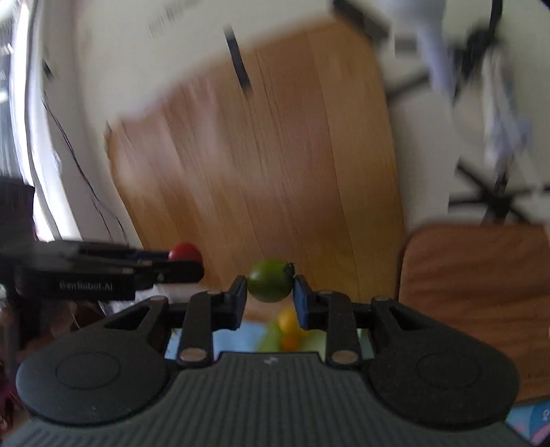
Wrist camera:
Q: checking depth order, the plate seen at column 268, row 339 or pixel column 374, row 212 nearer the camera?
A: Pixel column 374, row 212
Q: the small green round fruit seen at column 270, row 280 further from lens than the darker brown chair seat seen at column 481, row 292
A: No
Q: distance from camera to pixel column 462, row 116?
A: 245 millimetres
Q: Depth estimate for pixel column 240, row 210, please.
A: 477 millimetres
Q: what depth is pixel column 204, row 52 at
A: 380 millimetres
